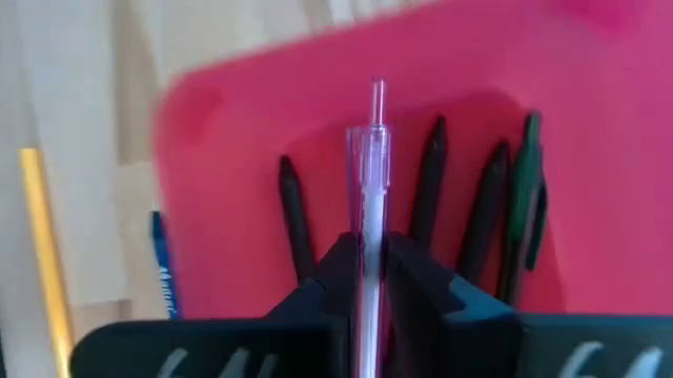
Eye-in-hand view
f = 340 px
### How far does the camera sit from the red bin at (264,126) (mm)? A rough figure will do.
157

### What distance is point (343,185) from the camera at (mm)? A rough figure will do.
148

### Along the viewing direction, how far away is point (162,296) (mm)? A rough figure will do.
173

### Tell me which of point (635,30) and point (122,292) sits nearer to the lens.
point (635,30)

### Out of point (291,272) and point (60,97), which is closer in?
point (291,272)

